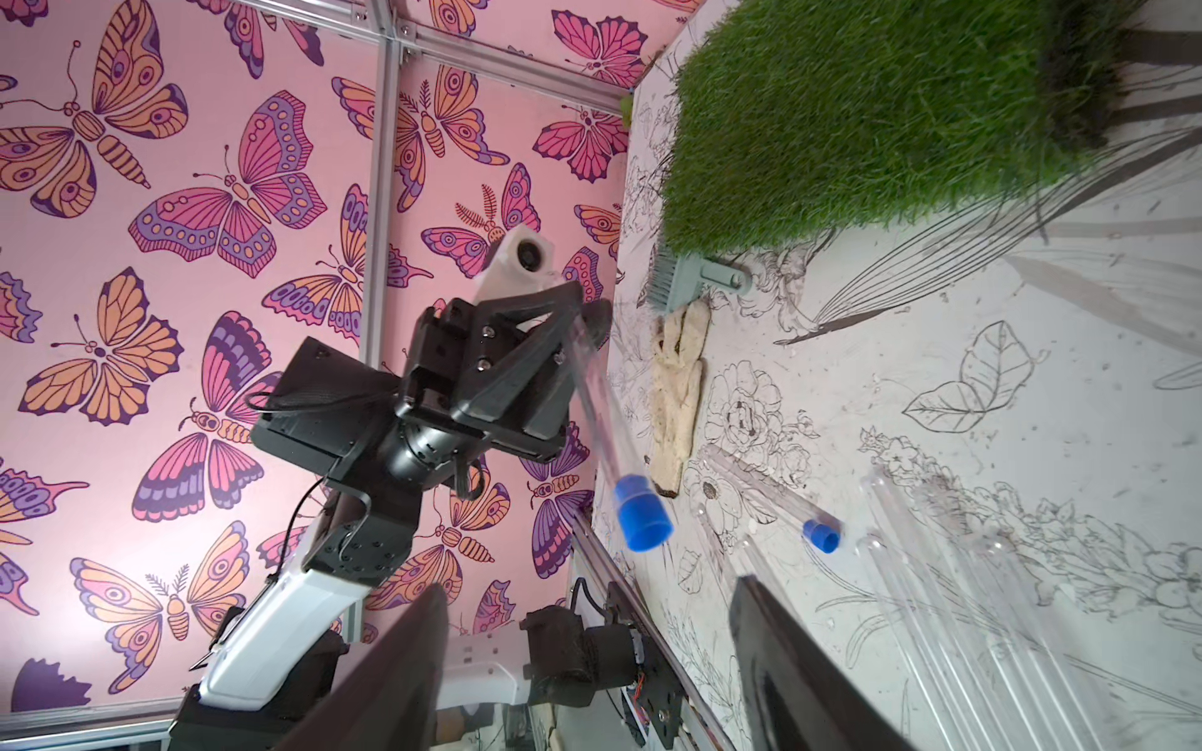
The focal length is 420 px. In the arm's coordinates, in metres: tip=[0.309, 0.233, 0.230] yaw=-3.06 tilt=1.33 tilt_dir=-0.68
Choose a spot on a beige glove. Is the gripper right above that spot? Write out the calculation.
Beige glove: at (686, 324)
Spot straight below the gripper: (1141, 566)
Error right in the image ≈ -0.281 m
Error up in the image ≈ 0.194 m
Image right, in the arm's axes = (cos(yaw), sin(yaw)) = (cos(-3.06), sin(-3.06)) = (-0.997, -0.082)
Image up, in the arm's axes = (-sin(yaw), cos(yaw)) = (0.082, -0.997)
Move = error right * image right + error up * image up = -0.281 * (-0.997, -0.082) + 0.194 * (0.082, -0.997) = (0.296, -0.170) m
New position = tip + move = (0.309, 0.233) + (0.296, -0.170) = (0.605, 0.063) m
Distance to move = sqrt(0.296^2 + (-0.170)^2) = 0.341 m
Lined up (within 0.02 m)? 0.341 >= 0.02, so no
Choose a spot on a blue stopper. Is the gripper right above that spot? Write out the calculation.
Blue stopper: at (645, 520)
Spot straight below the gripper: (1141, 566)
Error right in the image ≈ -0.023 m
Error up in the image ≈ 0.016 m
Image right, in the arm's axes = (cos(yaw), sin(yaw)) = (cos(-3.06), sin(-3.06)) = (-0.997, -0.082)
Image up, in the arm's axes = (-sin(yaw), cos(yaw)) = (0.082, -0.997)
Move = error right * image right + error up * image up = -0.023 * (-0.997, -0.082) + 0.016 * (0.082, -0.997) = (0.024, -0.014) m
New position = tip + move = (0.309, 0.233) + (0.024, -0.014) = (0.333, 0.219) m
Distance to move = sqrt(0.024^2 + (-0.014)^2) = 0.028 m
Lined up (within 0.02 m)? 0.028 >= 0.02, so no
